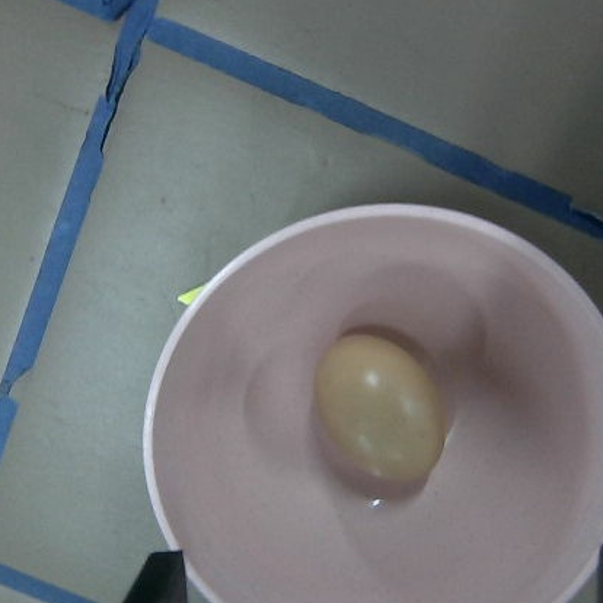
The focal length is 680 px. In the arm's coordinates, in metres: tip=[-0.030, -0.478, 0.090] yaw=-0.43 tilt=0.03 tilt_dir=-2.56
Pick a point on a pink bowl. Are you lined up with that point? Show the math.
Pink bowl: pixel (433, 577)
Where the gripper would land: (375, 459)
Offset right in the picture: about 0.021 m
Offset up in the picture: about -0.045 m
Picture right, in the arm's axes = (cos(yaw), sin(yaw)) = (cos(-0.43), sin(-0.43)) = (0.909, -0.417)
Picture up, in the arm's axes = (-sin(yaw), cos(yaw)) = (0.417, 0.909)
Move = offset right * picture right + offset up * picture up = 0.021 * (0.909, -0.417) + (-0.045) * (0.417, 0.909) = (0.000, -0.050) m
Target = tip + move = (-0.030, -0.478) + (0.000, -0.050) = (-0.030, -0.528) m
Distance to move = sqrt(0.000^2 + (-0.050)^2) = 0.050 m
Lined up (within 0.02 m)? 0.050 >= 0.02, so no
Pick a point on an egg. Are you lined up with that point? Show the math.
Egg: pixel (380, 408)
Where the gripper would land: (375, 459)
Offset right in the picture: about 0.003 m
Offset up in the picture: about 0.018 m
Picture right, in the arm's axes = (cos(yaw), sin(yaw)) = (cos(-0.43), sin(-0.43)) = (0.909, -0.417)
Picture up, in the arm's axes = (-sin(yaw), cos(yaw)) = (0.417, 0.909)
Move = offset right * picture right + offset up * picture up = 0.003 * (0.909, -0.417) + 0.018 * (0.417, 0.909) = (0.010, 0.015) m
Target = tip + move = (-0.030, -0.478) + (0.010, 0.015) = (-0.020, -0.463) m
Distance to move = sqrt(0.010^2 + 0.015^2) = 0.018 m
Lined up (within 0.02 m)? 0.018 < 0.02, so yes
